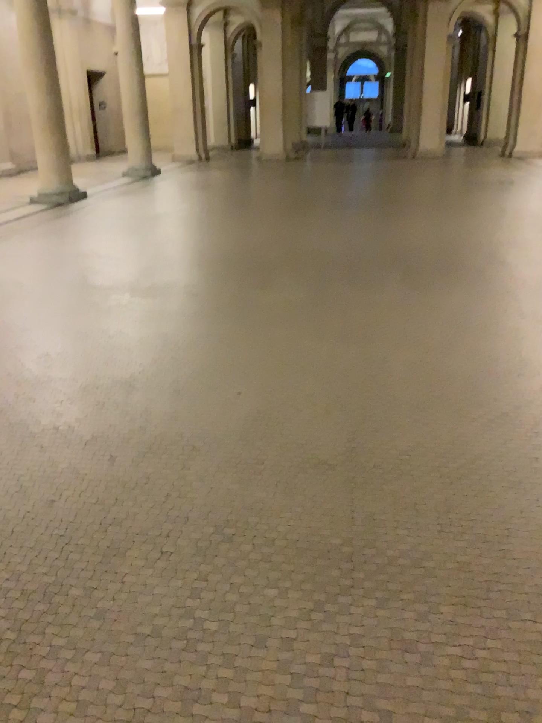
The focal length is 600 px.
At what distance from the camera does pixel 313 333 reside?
3992 millimetres

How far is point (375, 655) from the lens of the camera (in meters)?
1.68

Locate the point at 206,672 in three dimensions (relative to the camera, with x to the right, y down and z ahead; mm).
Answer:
(-175, 876, 1647)

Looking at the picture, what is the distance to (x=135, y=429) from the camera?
2869 mm

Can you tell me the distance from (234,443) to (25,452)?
94 centimetres

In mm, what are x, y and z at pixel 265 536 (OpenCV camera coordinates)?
(-16, 656, 2148)

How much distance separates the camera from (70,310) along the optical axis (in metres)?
4.49

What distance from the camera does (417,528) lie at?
85.7 inches

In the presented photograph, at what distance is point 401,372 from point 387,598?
171 centimetres

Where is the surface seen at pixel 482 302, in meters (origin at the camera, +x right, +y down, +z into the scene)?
(1.59, -0.38, 4.47)

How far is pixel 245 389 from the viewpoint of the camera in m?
3.25

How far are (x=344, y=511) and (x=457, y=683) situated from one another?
30.1 inches

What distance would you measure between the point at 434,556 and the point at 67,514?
136cm

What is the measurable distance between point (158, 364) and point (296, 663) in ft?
7.26

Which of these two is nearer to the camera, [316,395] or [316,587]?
[316,587]

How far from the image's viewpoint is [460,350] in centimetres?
368

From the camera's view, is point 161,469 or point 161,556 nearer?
point 161,556

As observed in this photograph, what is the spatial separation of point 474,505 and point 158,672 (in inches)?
51.0

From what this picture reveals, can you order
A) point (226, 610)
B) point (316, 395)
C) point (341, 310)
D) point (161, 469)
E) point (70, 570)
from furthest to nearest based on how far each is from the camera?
point (341, 310) → point (316, 395) → point (161, 469) → point (70, 570) → point (226, 610)

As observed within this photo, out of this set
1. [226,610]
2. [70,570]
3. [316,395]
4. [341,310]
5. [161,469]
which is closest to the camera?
[226,610]

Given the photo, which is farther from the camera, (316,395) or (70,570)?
(316,395)

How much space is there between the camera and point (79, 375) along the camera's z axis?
11.3ft

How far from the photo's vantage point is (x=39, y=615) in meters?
1.83
